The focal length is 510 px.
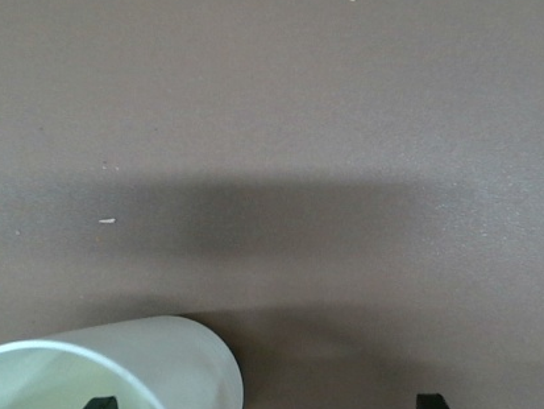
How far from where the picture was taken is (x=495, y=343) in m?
0.177

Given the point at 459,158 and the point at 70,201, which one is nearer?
the point at 459,158

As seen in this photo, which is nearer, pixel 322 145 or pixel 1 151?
pixel 322 145

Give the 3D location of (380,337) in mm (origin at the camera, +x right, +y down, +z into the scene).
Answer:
(40, 49, 184)

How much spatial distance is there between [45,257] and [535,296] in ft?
0.616

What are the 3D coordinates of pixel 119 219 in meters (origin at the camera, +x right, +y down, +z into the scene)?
(-0.060, 0.006, 0.203)

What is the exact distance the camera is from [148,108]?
20.2cm

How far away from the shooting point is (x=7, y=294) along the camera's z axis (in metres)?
0.212

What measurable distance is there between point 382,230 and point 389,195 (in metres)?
0.013

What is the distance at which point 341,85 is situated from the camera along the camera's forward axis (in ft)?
0.619

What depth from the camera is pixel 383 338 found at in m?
0.184

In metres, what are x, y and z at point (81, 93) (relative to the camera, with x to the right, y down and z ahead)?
(-0.075, -0.044, 0.207)

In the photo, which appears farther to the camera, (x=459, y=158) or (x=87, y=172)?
(x=87, y=172)

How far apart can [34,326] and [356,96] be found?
6.15 inches

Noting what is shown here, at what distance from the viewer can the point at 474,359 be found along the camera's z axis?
0.178 metres

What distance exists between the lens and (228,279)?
0.640 ft

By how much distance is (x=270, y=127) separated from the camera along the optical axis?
0.634 ft

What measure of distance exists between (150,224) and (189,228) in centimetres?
1.6

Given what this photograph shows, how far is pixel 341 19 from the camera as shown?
18.9cm

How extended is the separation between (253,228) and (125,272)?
5.4 cm

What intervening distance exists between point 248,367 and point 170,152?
0.088 m
